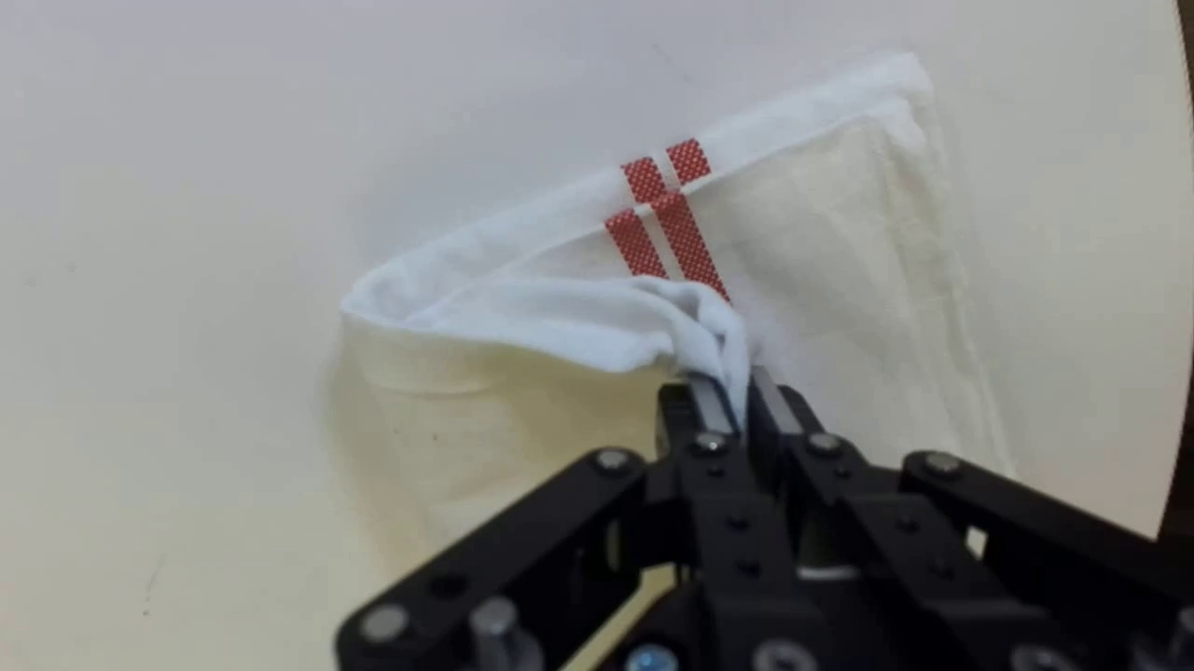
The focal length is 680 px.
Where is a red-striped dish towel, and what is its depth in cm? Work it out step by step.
Location: (781, 208)
Edge pixels: (370, 382), (954, 262)
Span in pixels = √((954 - 370)² + (382 - 262)²) = 596 px
True span ≈ 19.5 cm
Distance = focal length · true span / span in pixels = 680 · 19.5 / 596 = 22.2 cm
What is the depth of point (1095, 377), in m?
0.252
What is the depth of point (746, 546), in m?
0.093
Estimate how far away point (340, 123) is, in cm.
20.2
